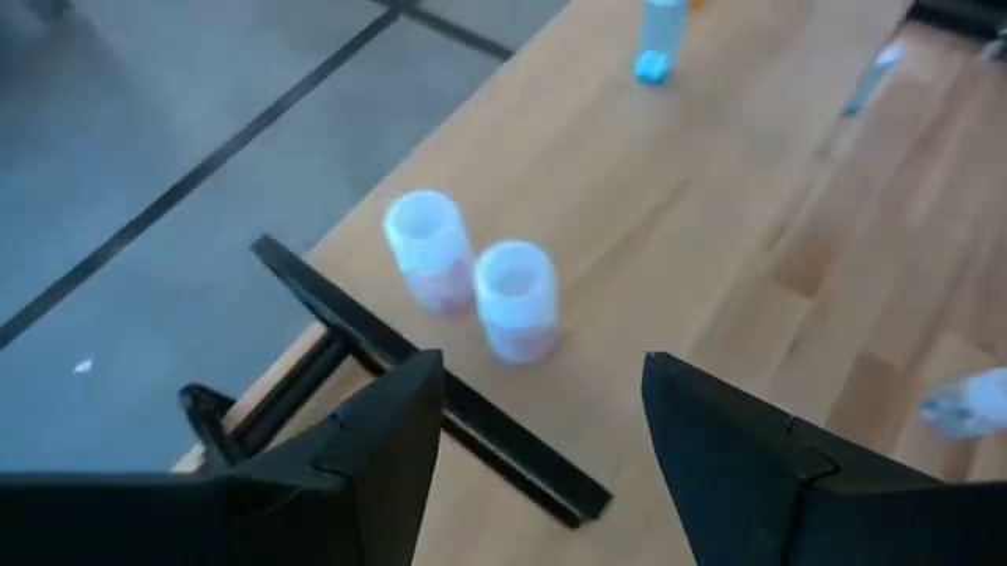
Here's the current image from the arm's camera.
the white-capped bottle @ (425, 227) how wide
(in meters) Around 0.032 meters.
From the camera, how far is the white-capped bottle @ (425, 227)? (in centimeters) Around 21.8 centimeters.
